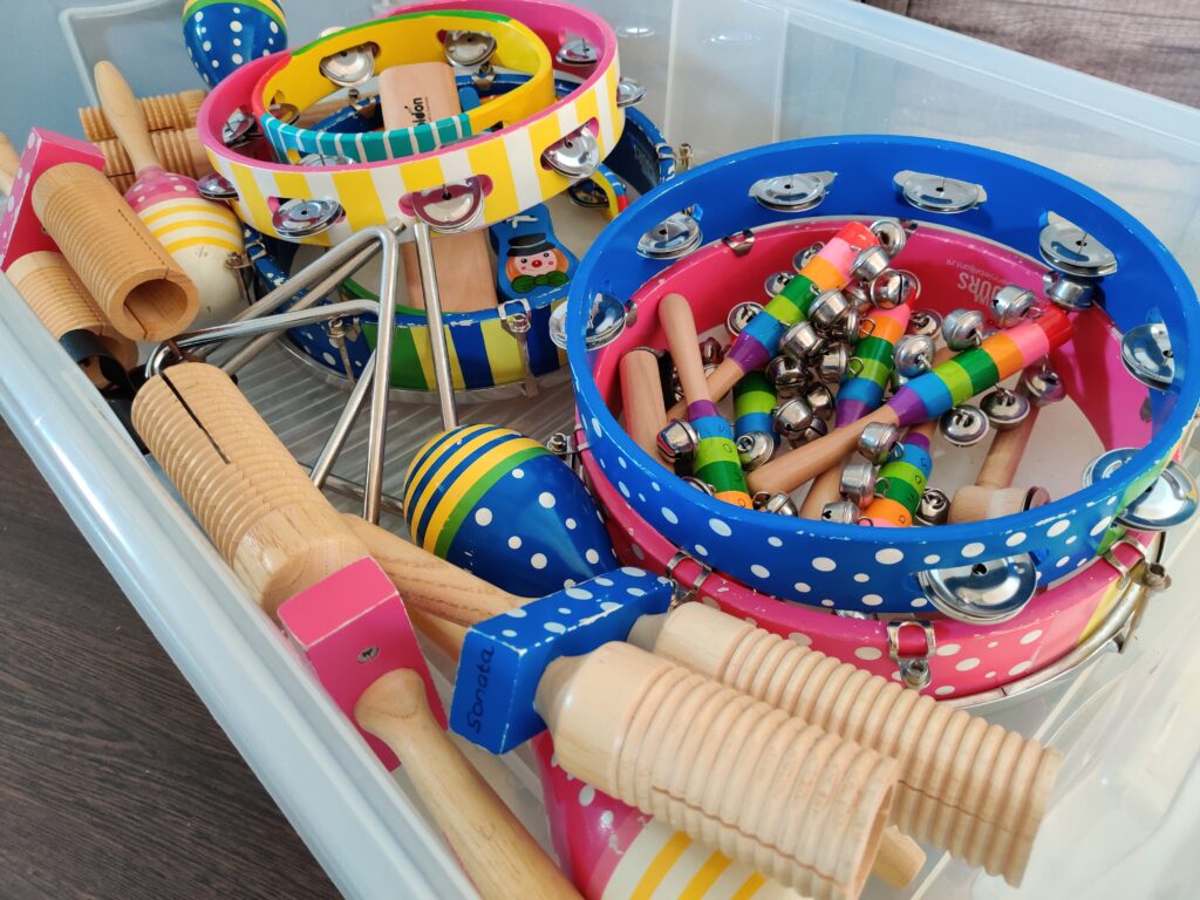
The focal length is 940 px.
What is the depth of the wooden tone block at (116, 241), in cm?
47.3
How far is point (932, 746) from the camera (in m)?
0.277
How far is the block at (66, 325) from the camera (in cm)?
49.7
